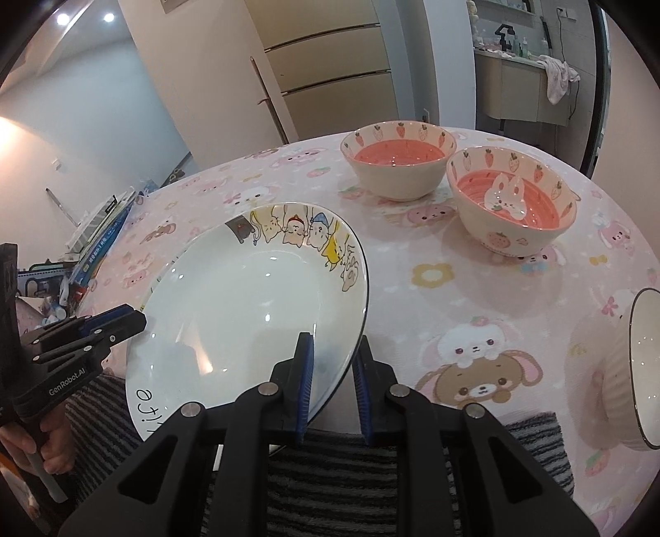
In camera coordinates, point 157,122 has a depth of ninety-two inches.
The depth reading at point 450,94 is thirty-eight inches.
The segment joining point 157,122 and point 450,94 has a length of one hundred thirty-five inches.
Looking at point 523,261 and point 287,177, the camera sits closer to point 523,261.
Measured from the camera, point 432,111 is forty-five inches away.
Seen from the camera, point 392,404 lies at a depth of three inches.
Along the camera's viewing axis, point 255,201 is thirteen inches out.
